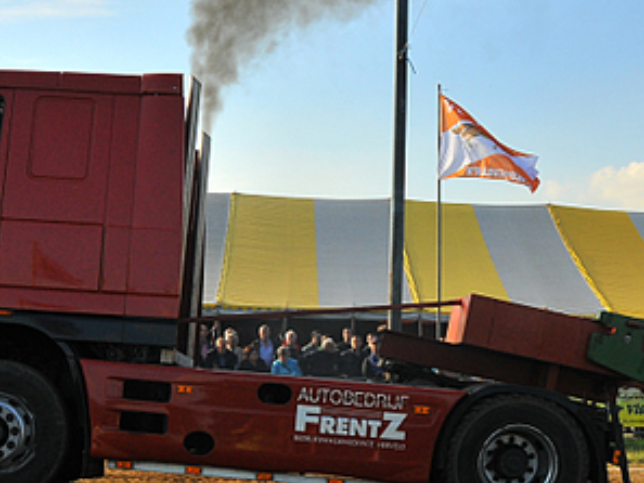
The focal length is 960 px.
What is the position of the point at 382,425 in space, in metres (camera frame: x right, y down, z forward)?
(0.46, 1.40, 7.18)

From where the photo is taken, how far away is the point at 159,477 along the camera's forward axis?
9624mm

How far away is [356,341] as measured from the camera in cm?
1541

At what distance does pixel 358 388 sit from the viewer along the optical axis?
7.22 meters

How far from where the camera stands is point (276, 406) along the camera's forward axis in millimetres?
7202

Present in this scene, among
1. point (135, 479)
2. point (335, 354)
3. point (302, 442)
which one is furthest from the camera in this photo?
point (335, 354)

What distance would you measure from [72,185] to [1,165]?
57 centimetres

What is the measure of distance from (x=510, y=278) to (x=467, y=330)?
16599 mm

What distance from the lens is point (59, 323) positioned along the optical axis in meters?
7.35

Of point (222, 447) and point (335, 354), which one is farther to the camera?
point (335, 354)

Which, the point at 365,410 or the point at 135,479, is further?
the point at 135,479

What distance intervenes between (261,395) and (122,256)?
1496mm

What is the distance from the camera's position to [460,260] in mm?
24161

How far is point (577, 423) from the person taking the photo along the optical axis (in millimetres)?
7375

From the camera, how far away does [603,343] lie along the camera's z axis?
24.6ft

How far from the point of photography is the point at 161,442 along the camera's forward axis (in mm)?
7173

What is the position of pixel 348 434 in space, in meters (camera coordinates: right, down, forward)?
(0.20, 1.46, 7.18)

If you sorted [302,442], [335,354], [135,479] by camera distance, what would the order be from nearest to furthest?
[302,442], [135,479], [335,354]

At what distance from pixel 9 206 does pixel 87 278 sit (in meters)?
0.80

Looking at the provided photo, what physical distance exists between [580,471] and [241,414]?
2621 mm

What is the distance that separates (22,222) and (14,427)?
5.12 feet

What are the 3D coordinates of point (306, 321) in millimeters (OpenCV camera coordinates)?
(-351, 1898, 22487)
